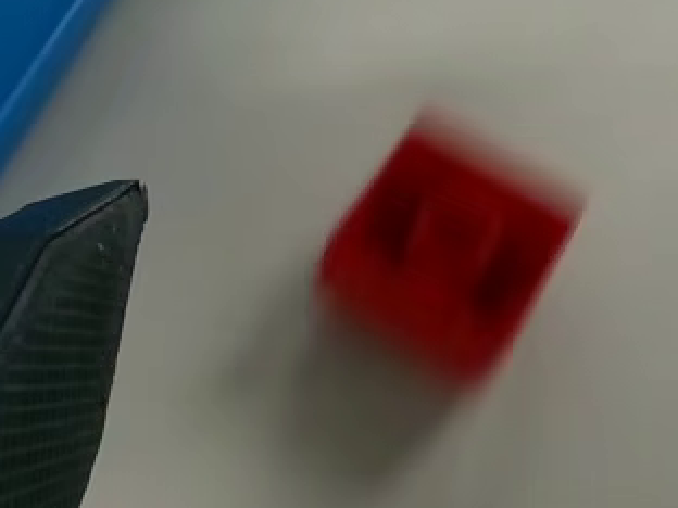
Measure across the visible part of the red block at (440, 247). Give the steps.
Actual span ~ 3.3 cm
Endpoints: (357, 200), (533, 300)
Span in the image = sqrt((533 - 357)**2 + (300 - 200)**2) = 202 px
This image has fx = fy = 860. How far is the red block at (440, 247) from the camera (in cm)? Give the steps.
Distance = focal length * actual span / span in the image = 860 * 3.3 / 202 = 14.0 cm
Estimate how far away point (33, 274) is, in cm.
7.1
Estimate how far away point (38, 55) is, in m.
0.140
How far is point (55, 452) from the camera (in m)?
0.073
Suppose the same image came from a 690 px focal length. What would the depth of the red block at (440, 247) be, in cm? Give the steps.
Distance = focal length * actual span / span in the image = 690 * 3.3 / 202 = 11.3 cm
